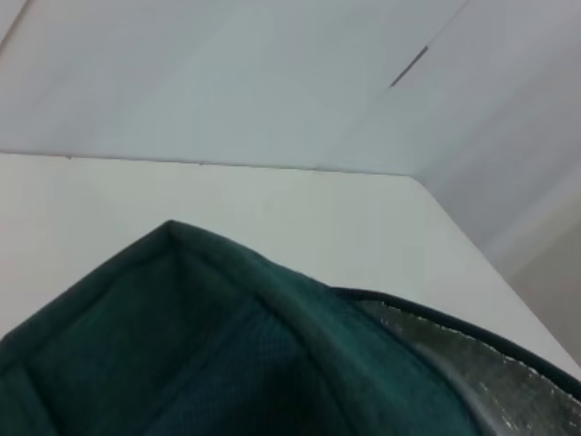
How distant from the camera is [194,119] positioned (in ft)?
1.92

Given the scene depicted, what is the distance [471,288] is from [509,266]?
875 mm

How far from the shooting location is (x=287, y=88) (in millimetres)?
626

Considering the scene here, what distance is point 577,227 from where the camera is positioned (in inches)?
65.99

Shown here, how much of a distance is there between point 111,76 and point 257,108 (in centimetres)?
15.3

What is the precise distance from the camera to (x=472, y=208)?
1.19 meters

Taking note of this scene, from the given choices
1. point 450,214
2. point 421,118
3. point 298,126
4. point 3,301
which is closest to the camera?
point 3,301

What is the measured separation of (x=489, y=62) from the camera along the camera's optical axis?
810 millimetres

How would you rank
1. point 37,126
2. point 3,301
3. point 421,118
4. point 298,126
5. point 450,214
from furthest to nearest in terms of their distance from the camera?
point 450,214 > point 421,118 > point 298,126 > point 37,126 > point 3,301

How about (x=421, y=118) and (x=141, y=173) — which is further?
(x=421, y=118)

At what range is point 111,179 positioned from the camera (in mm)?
549

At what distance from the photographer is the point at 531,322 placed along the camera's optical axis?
34.43 inches

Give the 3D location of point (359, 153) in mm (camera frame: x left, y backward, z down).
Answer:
(-65, -806, -61)

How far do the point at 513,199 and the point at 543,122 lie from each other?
0.761ft

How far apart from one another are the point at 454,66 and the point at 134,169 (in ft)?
1.10

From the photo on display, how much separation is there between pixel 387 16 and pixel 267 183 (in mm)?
163

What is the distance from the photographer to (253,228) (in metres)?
0.63

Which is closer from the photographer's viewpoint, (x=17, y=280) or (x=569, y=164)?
(x=17, y=280)

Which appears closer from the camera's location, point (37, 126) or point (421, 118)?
point (37, 126)

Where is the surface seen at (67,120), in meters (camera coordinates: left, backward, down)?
(0.133, -0.502, -0.058)

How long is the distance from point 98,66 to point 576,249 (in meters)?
1.38

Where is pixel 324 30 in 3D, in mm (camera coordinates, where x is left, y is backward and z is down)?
(-23, -593, -130)

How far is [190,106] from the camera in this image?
570mm
